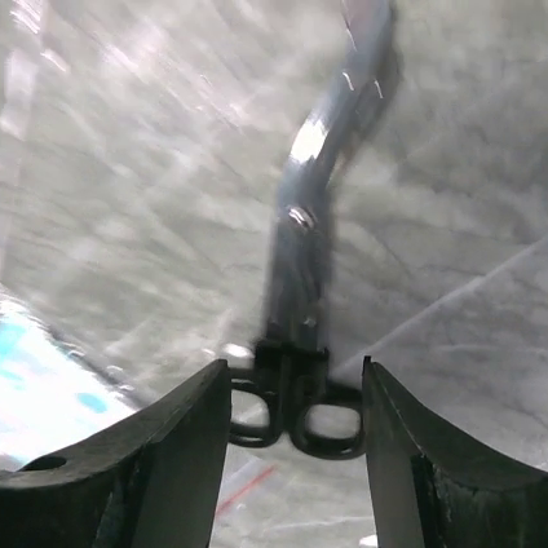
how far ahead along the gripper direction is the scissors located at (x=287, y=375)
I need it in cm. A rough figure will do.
1 cm.
